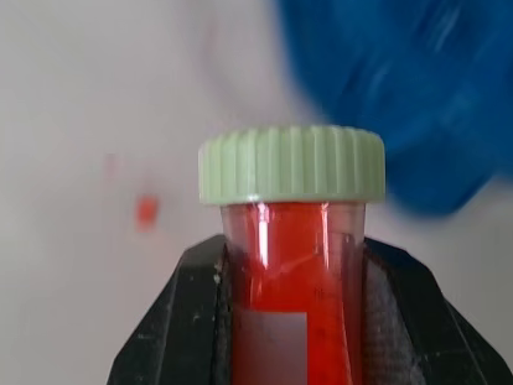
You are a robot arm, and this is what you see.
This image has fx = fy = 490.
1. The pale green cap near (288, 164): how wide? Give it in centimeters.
1.2 cm
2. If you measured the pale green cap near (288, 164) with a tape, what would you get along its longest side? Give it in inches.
1.3 in
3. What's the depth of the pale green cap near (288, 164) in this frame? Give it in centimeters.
8.0 cm
